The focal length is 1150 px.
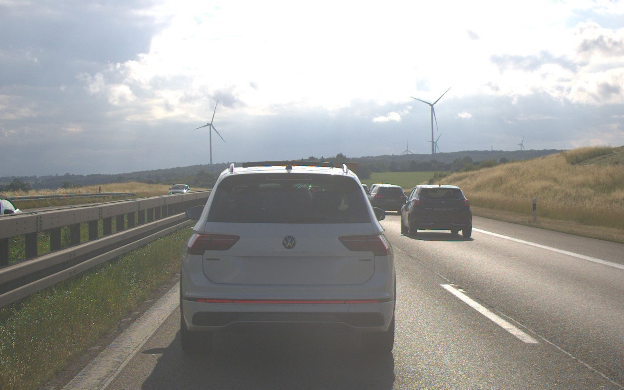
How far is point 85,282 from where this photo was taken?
42.9ft

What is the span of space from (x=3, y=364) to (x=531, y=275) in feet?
40.6

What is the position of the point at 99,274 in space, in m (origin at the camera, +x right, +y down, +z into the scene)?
(-2.63, 0.97, 14.18)

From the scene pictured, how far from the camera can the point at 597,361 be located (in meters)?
9.83

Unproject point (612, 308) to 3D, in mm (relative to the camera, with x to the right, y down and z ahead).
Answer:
(3686, 1386, 14063)

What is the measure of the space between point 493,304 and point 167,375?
6.35 metres

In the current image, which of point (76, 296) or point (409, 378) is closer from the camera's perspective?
point (409, 378)

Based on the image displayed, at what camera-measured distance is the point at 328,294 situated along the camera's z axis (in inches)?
360

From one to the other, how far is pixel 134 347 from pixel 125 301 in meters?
2.61

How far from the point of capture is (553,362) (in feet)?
32.1

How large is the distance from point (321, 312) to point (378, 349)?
529 mm

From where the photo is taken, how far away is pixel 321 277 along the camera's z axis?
8891 mm

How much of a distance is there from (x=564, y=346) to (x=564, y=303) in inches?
170

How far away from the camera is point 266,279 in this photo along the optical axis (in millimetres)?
8939

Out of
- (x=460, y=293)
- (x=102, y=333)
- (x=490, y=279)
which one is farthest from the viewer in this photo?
(x=490, y=279)

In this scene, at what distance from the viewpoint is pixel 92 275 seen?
13549 millimetres

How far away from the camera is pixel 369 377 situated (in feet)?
29.3

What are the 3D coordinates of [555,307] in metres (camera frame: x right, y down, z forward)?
(2.98, 1.36, 14.04)

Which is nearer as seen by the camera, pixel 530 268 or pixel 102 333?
pixel 102 333

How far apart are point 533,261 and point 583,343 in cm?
1138

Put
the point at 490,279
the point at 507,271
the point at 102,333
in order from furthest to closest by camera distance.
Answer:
1. the point at 507,271
2. the point at 490,279
3. the point at 102,333

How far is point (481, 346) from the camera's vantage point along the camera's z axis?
1062cm

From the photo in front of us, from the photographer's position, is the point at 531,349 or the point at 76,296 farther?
the point at 76,296
